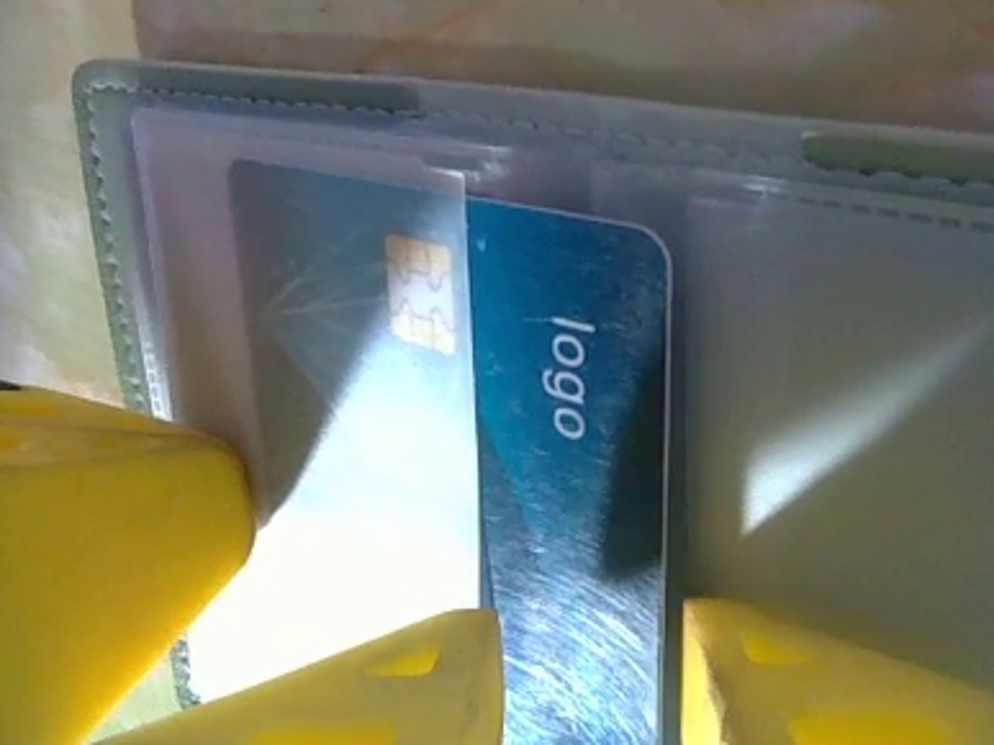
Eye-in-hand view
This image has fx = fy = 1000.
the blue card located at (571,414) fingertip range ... 23 mm
